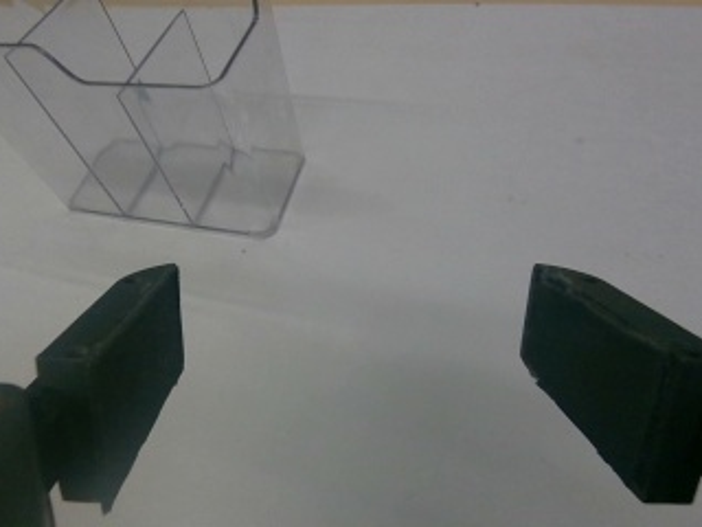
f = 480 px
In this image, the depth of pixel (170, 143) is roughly 19.0 cm.
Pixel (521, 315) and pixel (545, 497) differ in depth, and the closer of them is pixel (545, 497).
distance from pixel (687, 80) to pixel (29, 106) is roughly 32.2 cm
